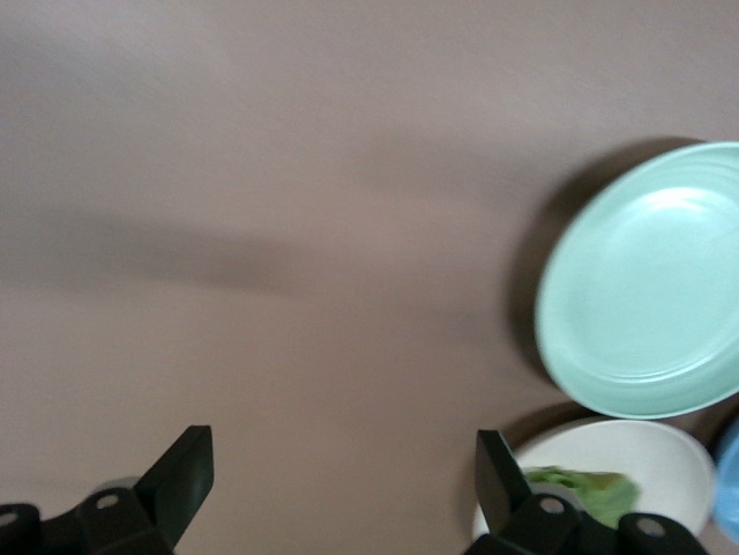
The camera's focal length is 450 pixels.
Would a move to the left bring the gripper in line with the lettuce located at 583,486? no
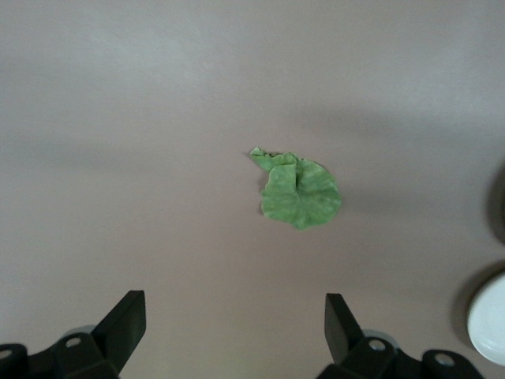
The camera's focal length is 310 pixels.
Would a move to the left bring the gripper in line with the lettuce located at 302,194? no
